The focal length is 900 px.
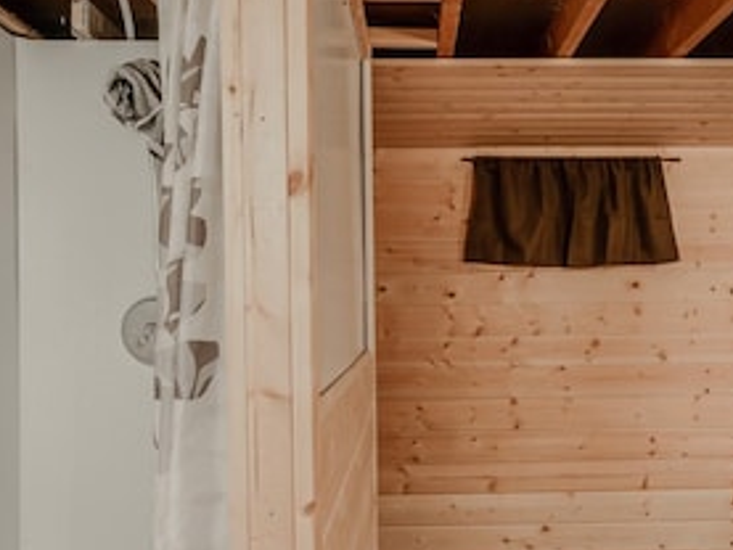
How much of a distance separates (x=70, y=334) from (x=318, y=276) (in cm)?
173

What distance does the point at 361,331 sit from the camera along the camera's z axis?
7.26ft

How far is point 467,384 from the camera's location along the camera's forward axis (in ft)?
12.6

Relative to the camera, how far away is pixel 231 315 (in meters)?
1.07

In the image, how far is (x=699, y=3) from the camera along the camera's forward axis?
2.54 metres

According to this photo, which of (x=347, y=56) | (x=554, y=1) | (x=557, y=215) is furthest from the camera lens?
(x=557, y=215)

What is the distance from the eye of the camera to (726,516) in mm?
3783

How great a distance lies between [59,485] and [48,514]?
0.30ft

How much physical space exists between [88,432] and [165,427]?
1317mm

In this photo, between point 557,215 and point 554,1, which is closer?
point 554,1

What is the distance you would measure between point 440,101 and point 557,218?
773 millimetres

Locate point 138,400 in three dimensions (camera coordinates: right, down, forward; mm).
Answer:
(-672, 378, 2721)

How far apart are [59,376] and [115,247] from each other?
1.37 feet

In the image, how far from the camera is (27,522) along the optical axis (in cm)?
270

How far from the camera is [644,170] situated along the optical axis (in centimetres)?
375

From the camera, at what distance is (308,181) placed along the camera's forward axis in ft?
3.56

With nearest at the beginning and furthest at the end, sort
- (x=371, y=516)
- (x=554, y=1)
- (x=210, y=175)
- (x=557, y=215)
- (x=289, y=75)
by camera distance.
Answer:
(x=289, y=75) → (x=210, y=175) → (x=371, y=516) → (x=554, y=1) → (x=557, y=215)

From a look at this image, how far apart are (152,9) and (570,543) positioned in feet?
8.74

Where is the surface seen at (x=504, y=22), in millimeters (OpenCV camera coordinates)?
(477, -862, 3132)

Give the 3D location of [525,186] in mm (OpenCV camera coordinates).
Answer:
(667, -366, 3759)

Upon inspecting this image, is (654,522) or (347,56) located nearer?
(347,56)

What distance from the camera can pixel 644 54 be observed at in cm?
320

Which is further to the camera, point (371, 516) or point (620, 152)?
point (620, 152)
